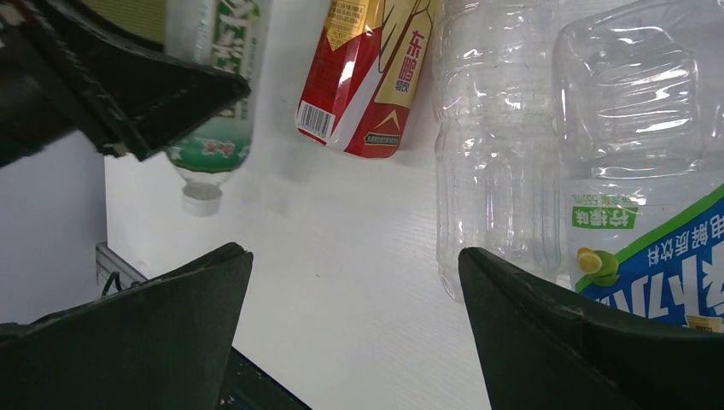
Seen from the camera, pixel (167, 227) lies at a depth of 542 mm.
Seen from the camera, pixel (174, 57) lies at a depth of 221 mm.
Seen from the camera, pixel (277, 299) lies at a depth of 391 mm.
Seen from the camera, pixel (452, 102) lies at a depth of 186 mm.
